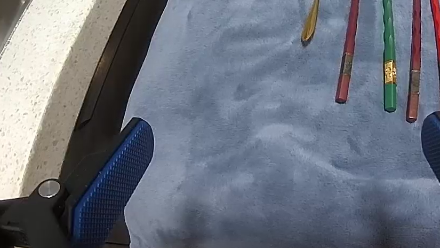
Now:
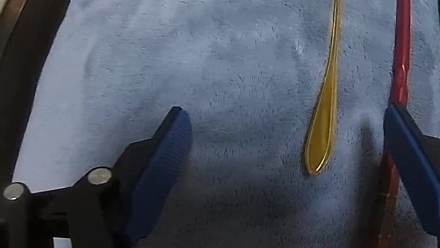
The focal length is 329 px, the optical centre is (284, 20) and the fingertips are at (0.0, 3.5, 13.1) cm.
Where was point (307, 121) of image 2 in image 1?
[303, 24]
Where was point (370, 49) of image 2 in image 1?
out of view
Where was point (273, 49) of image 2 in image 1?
out of view
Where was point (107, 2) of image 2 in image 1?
out of view
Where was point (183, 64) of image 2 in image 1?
[241, 5]
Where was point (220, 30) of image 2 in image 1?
out of view
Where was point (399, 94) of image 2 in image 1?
[353, 11]
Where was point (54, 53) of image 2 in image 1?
[165, 17]
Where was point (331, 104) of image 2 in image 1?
[315, 15]
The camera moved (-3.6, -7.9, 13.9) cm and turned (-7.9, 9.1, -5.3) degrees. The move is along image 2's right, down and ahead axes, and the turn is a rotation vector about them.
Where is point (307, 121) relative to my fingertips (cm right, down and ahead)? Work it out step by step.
Match in image 1: (303, 24)
Lens distortion: small
Corrected for the turn = (303, 24) rotated by (7.9, -9.1, 5.3) degrees = (252, -22)
Parallax in y = -22 - 121 = -143 px
Pixels from centre = -22 - 20 = -42 px
Depth = (focal length * move down - pixels from centre * move ahead) / parallax = (329 * (-7.9) - (-42) * 13.9) / (-143) = (-2599.1 - (-583.8)) / (-143) = -2015.3 / (-143) = 14.1 cm
Right of the camera ≈ 1.0 cm
Down from the camera ≈ 4.5 cm
Offset = (right, down, depth) - fingertips = (1.0, 4.5, 14.1) - (0.0, 3.5, 13.1) = (1.0, 1.0, 1.0) cm
Between the fingers? maybe
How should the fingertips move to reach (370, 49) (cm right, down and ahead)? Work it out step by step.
Match in image 1: out of view, so can't triangulate
Depth ≈ 15.6 cm
Right of the camera = (x - centre x) * depth / focal length = (370 - 284) * 15.6 / 329 = 4.1 cm
Down from the camera = (y - centre y) * depth / focal length = (49 - 20) * 15.6 / 329 = 1.4 cm
Offset = (right, down, depth) - fingertips = (4.1, 1.4, 15.6) - (0.0, 3.5, 13.1) = (4.1, -2.1, 2.5) cm
Between the fingers? no
